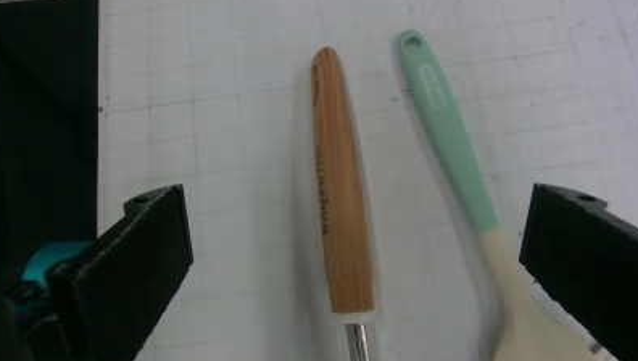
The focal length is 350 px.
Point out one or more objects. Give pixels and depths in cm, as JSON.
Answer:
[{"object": "whisk", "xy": [342, 208], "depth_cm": 14.5}]

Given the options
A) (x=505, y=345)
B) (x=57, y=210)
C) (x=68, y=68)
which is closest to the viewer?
(x=505, y=345)

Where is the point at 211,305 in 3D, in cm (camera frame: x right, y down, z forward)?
(-4.9, 5.7, 15.9)

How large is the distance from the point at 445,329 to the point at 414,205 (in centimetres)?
5.6

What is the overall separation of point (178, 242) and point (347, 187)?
7.8cm

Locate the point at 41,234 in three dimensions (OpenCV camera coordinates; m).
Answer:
(-0.197, 0.038, 0.245)

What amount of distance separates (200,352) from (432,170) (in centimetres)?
13.6

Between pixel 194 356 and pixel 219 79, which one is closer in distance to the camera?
pixel 194 356

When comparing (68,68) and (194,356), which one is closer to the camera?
(194,356)

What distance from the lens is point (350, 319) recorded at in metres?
0.13

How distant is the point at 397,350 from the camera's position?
0.498ft

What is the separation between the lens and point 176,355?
0.16 meters

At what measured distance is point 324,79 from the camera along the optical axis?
0.535 feet

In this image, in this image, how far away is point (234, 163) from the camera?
0.17 metres

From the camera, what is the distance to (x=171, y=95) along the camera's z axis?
0.18 meters

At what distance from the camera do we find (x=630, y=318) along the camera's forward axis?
65mm

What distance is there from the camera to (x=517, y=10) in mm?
183

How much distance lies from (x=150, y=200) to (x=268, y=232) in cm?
9.0
